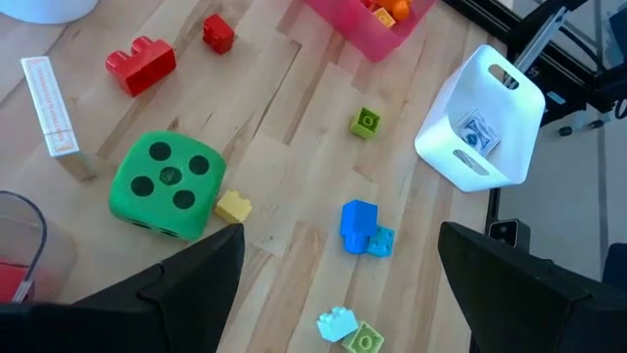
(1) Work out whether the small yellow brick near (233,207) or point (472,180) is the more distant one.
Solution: Probably point (472,180).
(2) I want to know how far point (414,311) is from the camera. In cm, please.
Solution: 39.3cm, roughly.
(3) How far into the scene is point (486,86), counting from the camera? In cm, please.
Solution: It's about 51.9cm away.
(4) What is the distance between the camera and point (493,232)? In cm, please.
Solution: The camera is 45.3cm from point (493,232).
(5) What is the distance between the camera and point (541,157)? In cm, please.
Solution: The depth is 192.3cm.
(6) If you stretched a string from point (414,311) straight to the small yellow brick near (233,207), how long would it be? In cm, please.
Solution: 25.7cm or so.
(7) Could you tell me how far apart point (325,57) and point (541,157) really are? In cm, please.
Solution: Around 199.9cm.
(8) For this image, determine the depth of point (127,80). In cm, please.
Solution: Maybe 32.2cm.
